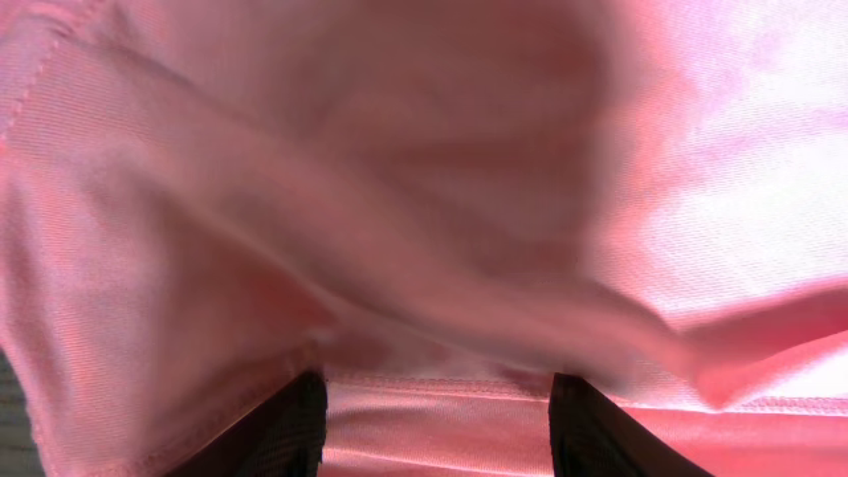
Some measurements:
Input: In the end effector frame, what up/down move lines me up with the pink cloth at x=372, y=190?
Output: 0.044 m up
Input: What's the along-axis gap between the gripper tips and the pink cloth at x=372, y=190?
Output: Roughly 0.010 m
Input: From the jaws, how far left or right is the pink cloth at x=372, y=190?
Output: 0.010 m left
